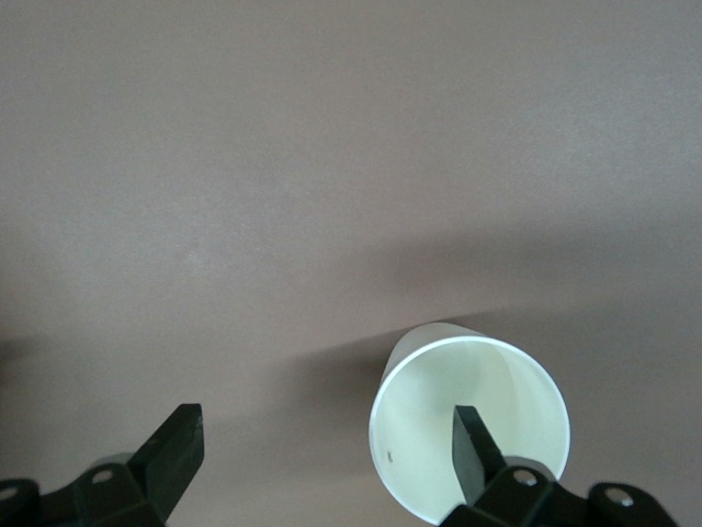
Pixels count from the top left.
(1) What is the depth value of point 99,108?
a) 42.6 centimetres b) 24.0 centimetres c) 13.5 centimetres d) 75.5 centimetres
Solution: b) 24.0 centimetres
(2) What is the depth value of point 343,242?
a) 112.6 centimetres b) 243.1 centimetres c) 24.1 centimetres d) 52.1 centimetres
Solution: c) 24.1 centimetres
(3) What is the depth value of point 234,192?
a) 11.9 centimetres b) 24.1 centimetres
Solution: b) 24.1 centimetres
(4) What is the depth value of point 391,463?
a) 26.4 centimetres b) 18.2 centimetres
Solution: b) 18.2 centimetres
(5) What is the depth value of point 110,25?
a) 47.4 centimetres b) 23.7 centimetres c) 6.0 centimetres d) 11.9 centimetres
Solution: b) 23.7 centimetres
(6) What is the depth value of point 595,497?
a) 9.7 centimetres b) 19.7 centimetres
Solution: a) 9.7 centimetres
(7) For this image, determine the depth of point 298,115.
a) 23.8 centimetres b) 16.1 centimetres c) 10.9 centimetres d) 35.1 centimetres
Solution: a) 23.8 centimetres
